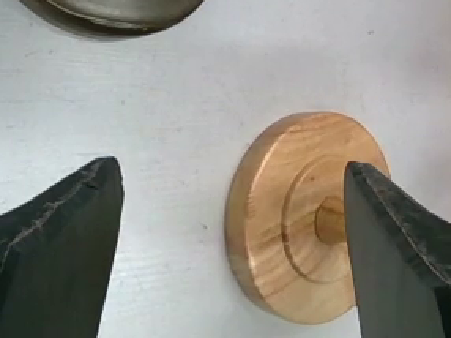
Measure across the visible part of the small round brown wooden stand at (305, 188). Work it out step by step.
Real span ~ 14.7 cm
Edge pixels: (274, 314), (325, 112)
Span in pixels = sqrt((325 - 274)**2 + (314 - 112)**2) = 208 px
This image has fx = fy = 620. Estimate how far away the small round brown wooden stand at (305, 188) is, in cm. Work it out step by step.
Distance = focal length * real span / span in pixels = 620 * 14.7 / 208 = 43.8 cm
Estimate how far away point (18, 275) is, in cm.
8.7
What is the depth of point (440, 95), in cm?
57.6
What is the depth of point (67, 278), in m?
0.11
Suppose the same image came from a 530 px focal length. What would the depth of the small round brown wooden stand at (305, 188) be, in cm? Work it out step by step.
Distance = focal length * real span / span in pixels = 530 * 14.7 / 208 = 37.5 cm
